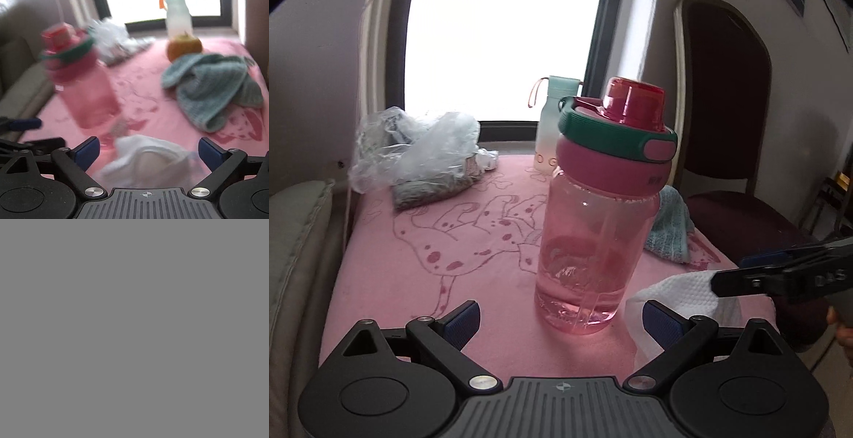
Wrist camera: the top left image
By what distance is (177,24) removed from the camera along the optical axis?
39.9 centimetres

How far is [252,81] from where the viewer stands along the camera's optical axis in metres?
0.257

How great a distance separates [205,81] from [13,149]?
27.1cm

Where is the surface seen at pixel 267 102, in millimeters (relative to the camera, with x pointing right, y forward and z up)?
(234, 257, 11)

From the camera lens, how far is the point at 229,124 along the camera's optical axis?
0.244 metres

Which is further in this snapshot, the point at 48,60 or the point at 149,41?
the point at 149,41

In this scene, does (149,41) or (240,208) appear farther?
(149,41)

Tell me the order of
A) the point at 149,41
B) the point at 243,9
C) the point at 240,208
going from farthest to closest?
the point at 149,41 → the point at 243,9 → the point at 240,208

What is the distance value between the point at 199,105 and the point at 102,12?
568 mm

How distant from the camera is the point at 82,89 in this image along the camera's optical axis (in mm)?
203

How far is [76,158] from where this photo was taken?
0.100 m

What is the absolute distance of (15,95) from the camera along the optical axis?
466mm

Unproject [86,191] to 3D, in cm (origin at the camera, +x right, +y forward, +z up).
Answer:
(-1.8, 6.1, -3.0)

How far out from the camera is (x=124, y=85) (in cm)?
40.2

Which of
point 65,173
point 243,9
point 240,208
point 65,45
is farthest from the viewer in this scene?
point 243,9

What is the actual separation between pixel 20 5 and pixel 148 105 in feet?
2.266

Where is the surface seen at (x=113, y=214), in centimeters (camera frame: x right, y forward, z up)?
(-0.7, 4.9, -3.2)

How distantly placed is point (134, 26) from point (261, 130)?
0.554m

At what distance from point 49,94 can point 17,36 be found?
15.45 inches

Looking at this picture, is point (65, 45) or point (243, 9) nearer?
point (65, 45)

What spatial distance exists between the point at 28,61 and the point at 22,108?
1.212 ft

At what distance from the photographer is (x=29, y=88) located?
1.608ft

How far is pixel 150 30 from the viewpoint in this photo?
0.608m
